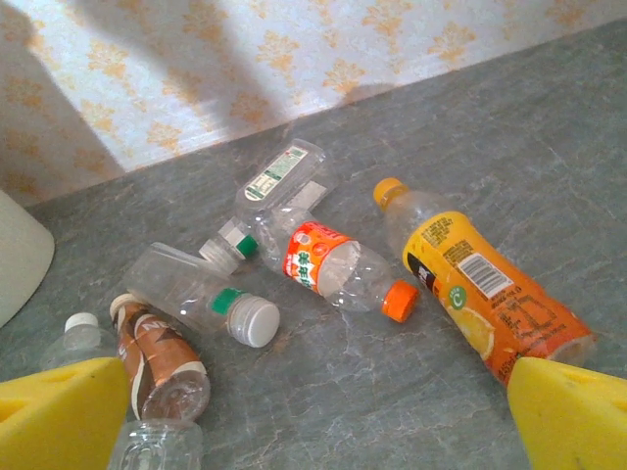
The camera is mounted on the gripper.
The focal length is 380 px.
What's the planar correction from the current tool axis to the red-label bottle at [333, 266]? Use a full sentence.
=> To line the gripper up with the red-label bottle at [333, 266] in its own frame, it should move 0.013 m right and 0.089 m down.
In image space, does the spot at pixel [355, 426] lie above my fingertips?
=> No.
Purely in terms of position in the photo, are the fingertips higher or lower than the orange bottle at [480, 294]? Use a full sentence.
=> In the photo, the fingertips appear lower than the orange bottle at [480, 294].
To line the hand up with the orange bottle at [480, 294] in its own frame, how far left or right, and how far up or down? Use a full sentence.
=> In the gripper's own frame, pointing the fingers straight at the orange bottle at [480, 294] calls for a shift of 0.105 m right and 0.072 m down.
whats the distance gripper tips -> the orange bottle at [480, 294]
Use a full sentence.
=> Right now, the orange bottle at [480, 294] is 0.185 m from the gripper tips.
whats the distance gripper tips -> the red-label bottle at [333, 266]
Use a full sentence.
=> Right now, the red-label bottle at [333, 266] is 0.218 m from the gripper tips.
